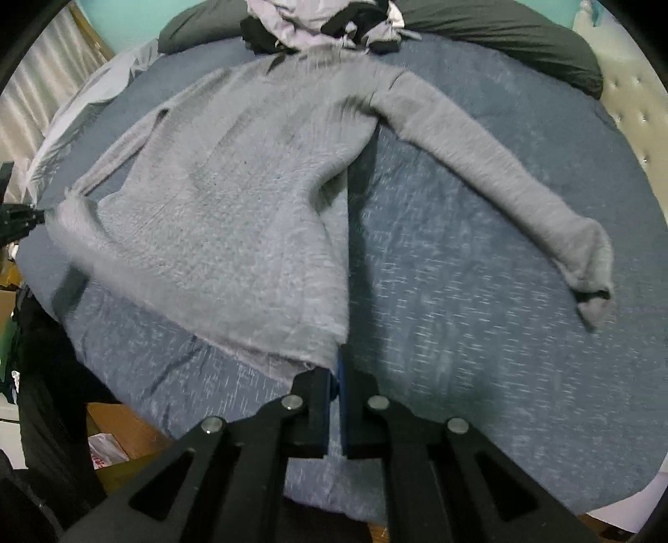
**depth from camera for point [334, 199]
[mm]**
approximately 251 mm

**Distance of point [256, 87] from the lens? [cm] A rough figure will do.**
approximately 37 cm

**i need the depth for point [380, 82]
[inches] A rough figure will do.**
approximately 13 in

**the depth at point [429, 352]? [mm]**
approximately 202 mm

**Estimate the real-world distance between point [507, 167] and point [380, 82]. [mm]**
approximately 249 mm

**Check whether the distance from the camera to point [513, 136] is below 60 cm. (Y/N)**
Y

